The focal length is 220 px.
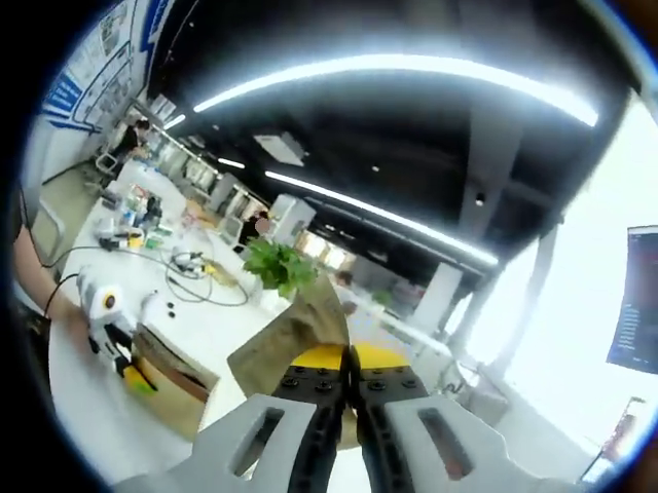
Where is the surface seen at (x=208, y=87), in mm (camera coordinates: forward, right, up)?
(2787, -2723, 3131)

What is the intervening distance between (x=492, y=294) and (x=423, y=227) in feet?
7.095

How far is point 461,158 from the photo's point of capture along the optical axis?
224.0 centimetres

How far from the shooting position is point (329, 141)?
3276mm

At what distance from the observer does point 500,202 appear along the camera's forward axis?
2486 millimetres

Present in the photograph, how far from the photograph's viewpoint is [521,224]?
8.296 feet

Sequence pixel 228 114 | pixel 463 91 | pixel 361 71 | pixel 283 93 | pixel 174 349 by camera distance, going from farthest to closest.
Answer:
pixel 228 114 → pixel 283 93 → pixel 361 71 → pixel 463 91 → pixel 174 349

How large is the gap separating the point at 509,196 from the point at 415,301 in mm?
3876

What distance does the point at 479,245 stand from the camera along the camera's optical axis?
3661 millimetres

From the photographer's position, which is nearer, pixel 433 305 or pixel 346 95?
pixel 346 95

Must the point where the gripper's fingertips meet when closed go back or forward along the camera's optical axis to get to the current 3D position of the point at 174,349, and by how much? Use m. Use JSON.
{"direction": "forward", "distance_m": 0.043}

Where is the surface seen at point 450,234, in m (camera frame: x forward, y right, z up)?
(3.949, 2.052, 0.227)

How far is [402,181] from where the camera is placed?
11.011ft

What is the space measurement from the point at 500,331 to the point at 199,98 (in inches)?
278.11

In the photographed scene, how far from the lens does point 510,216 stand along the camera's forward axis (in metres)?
2.555

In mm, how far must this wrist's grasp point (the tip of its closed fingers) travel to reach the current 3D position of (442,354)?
2945

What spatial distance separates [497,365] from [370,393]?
9.285ft

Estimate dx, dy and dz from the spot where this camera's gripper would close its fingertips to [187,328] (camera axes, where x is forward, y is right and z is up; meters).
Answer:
(0.304, -0.428, -0.160)

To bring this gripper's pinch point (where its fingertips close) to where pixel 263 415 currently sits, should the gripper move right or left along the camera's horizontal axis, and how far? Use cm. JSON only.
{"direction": "left", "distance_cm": 3.7}

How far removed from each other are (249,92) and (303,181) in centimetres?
258.5

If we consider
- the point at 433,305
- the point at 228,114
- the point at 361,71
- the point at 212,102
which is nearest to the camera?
the point at 361,71

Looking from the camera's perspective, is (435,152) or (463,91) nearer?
(463,91)

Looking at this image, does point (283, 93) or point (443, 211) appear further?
point (443, 211)

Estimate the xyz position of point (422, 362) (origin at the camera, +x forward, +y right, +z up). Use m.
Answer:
(2.498, 1.010, -1.546)

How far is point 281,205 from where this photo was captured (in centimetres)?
566.4

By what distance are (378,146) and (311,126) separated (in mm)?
1166

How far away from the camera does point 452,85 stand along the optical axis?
142.6cm
